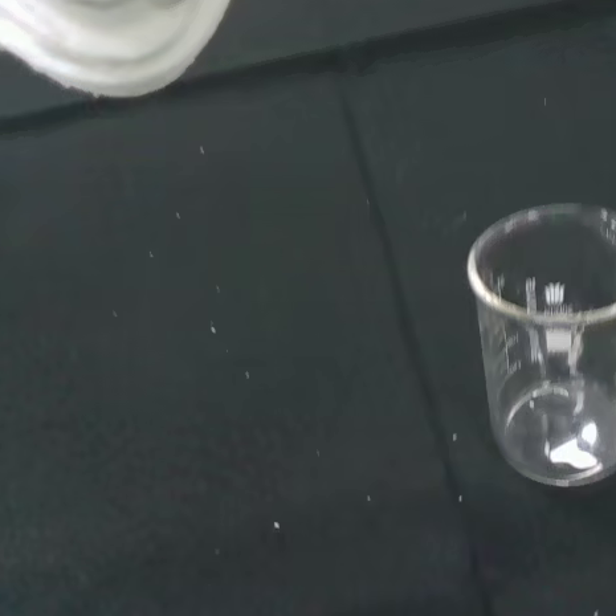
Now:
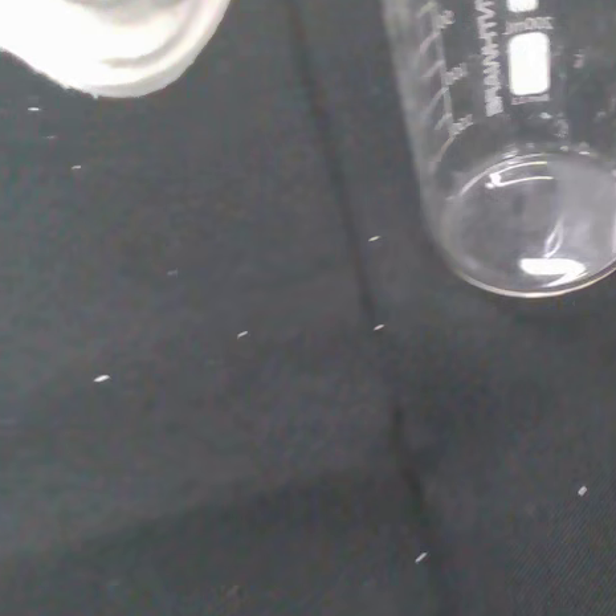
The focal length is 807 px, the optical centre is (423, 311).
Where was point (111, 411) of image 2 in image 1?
[285, 550]
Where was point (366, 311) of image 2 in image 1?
[450, 487]
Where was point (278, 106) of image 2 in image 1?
[386, 338]
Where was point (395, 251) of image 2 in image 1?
[469, 446]
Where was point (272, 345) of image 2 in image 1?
[389, 508]
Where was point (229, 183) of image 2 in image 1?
[355, 393]
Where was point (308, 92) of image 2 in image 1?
[405, 329]
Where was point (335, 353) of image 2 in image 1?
[432, 516]
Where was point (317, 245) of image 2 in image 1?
[416, 440]
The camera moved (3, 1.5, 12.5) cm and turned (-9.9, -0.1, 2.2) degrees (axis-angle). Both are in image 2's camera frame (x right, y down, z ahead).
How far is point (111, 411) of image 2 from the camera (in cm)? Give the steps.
In image 1: (285, 550)
Lens distortion: small
Corrected for the turn = (285, 550) rotated by (9.9, 0.1, -2.2) degrees = (298, 409)
Parallax in x = 298 − 111 = 187 px
Pixels from centre = 298 − 423 = -125 px
Depth = (focal length × move right − pixels from centre × move ahead) / parallax = (807 × 3 − (-125) × 12.5) / 187 = (2421 − (-1562.5)) / 187 = 3983.5 / 187 = 21.3 cm
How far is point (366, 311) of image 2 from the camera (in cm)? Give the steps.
In image 1: (450, 487)
Lens distortion: small
Corrected for the turn = (450, 487) rotated by (9.9, 0.1, -2.2) degrees = (455, 344)
Parallax in x = 455 − 366 = 89 px
Pixels from centre = 455 − 423 = 32 px
Depth = (focal length × move right − pixels from centre × move ahead) / parallax = (807 × 3 − 32 × 12.5) / 89 = (2421 − 400) / 89 = 2021 / 89 = 22.7 cm
